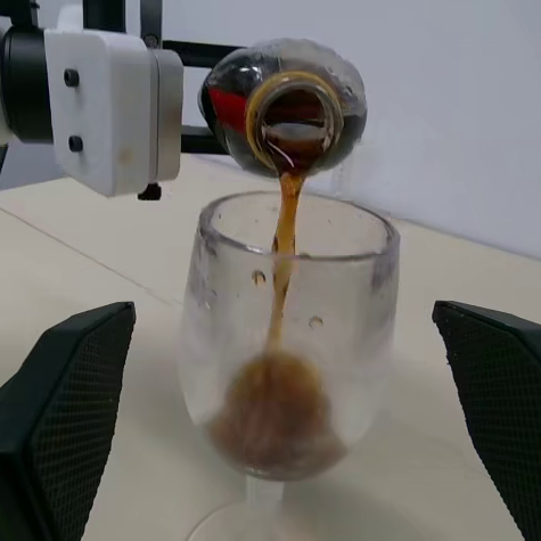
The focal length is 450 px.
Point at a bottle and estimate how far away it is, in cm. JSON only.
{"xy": [273, 90], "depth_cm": 13.5}
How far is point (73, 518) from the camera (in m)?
0.067
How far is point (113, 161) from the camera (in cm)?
13.7
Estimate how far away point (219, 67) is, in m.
0.156
